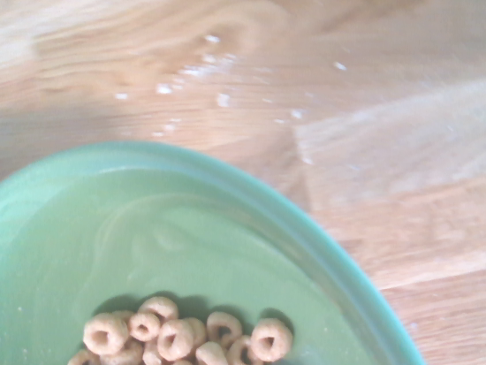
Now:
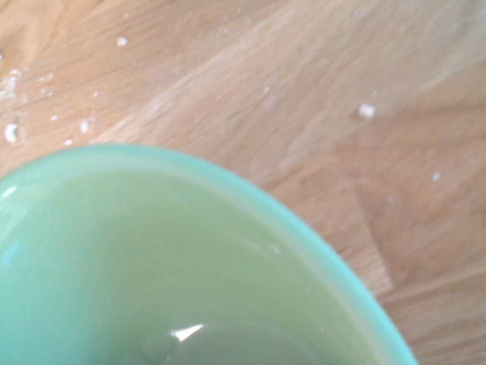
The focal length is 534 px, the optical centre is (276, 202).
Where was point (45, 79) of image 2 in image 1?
[261, 71]
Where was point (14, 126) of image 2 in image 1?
[226, 96]
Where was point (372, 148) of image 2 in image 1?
out of view
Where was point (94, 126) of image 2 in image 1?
[305, 116]
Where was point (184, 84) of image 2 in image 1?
[387, 108]
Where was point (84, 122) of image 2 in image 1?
[296, 111]
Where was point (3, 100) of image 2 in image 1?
[215, 73]
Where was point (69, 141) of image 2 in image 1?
[280, 121]
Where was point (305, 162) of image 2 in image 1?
[471, 178]
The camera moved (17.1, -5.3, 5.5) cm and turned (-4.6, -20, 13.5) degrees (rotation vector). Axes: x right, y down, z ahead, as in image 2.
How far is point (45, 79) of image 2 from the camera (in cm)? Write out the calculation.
Same point in image 1: (261, 71)
Lens distortion: small
Without the rotation = (261, 71) rotated by (4.6, 20, -13.5) degrees = (415, 3)
Disparity in x = 415 - 45 = 370 px
Pixels from centre = 415 - 276 = 139 px
Depth = (focal length * move right - pixels from centre * move ahead) / disparity = (534 * 17.1 - 139 * 5.5) / 370 = (9131.4 - 764.5) / 370 = 8366.9 / 370 = 22.6 cm
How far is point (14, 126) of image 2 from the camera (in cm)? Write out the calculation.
Same point in image 1: (226, 96)
Lens distortion: small
Without the rotation = (226, 96) rotated by (4.6, 20, -13.5) degrees = (385, 41)
Disparity in x = 385 - 14 = 371 px
Pixels from centre = 385 - 276 = 109 px
Depth = (focal length * move right - pixels from centre * move ahead) / disparity = (534 * 17.1 - 109 * 5.5) / 371 = (9131.4 - 599.5) / 371 = 8531.9 / 371 = 23.0 cm
